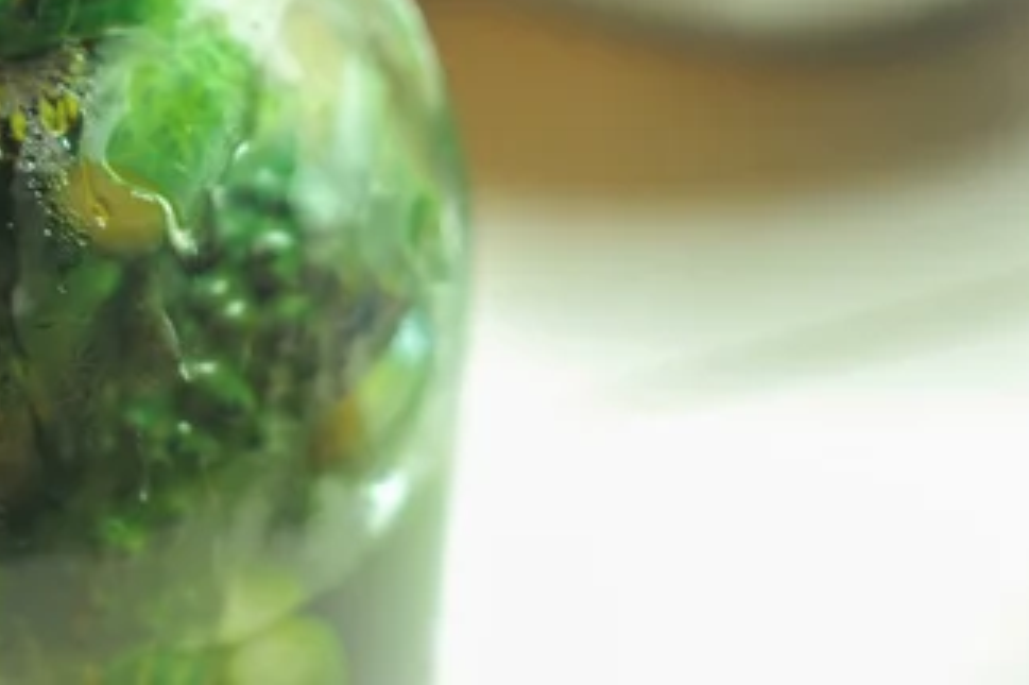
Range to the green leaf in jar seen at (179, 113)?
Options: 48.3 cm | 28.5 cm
48.3 cm
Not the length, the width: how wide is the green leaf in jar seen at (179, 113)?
2.2 cm.
